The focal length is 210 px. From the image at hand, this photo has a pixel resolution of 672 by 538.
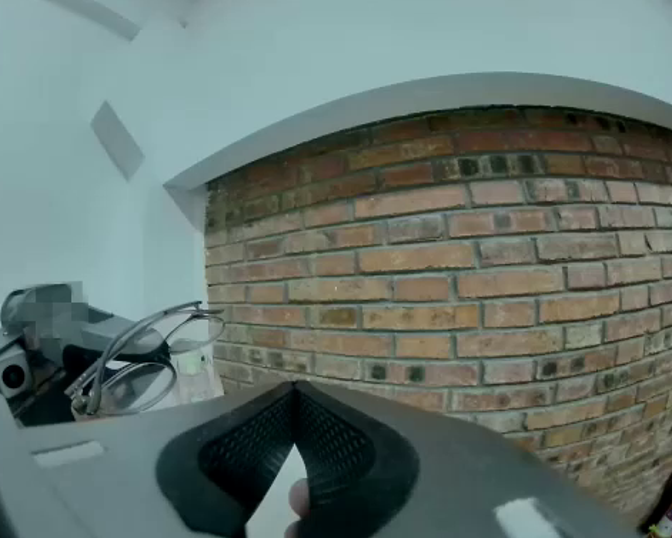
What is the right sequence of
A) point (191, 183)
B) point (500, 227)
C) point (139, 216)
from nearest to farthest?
point (500, 227)
point (139, 216)
point (191, 183)

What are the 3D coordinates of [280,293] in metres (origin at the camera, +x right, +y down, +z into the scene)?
(-0.138, 0.061, 0.520)

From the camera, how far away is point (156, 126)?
1.484 ft

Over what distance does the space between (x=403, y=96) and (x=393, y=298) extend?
391 millimetres

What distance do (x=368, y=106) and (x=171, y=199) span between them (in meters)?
0.59

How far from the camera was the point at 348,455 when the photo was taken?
0.06 m

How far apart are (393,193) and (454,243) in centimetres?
16.2

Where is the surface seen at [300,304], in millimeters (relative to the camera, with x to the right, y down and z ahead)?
(-84, 85, 501)

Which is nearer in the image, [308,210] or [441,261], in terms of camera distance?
[441,261]

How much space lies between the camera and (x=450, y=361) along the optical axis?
1.307 feet

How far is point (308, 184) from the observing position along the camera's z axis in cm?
51.0

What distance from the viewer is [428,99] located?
34.7cm

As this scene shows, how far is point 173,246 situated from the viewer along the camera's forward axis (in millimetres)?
525

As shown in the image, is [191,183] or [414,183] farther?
[191,183]

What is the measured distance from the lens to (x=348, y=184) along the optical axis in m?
0.48

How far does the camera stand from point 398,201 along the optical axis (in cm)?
44.7

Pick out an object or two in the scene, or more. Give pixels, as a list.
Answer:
- glasses (136, 357)

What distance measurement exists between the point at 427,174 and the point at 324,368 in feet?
1.59
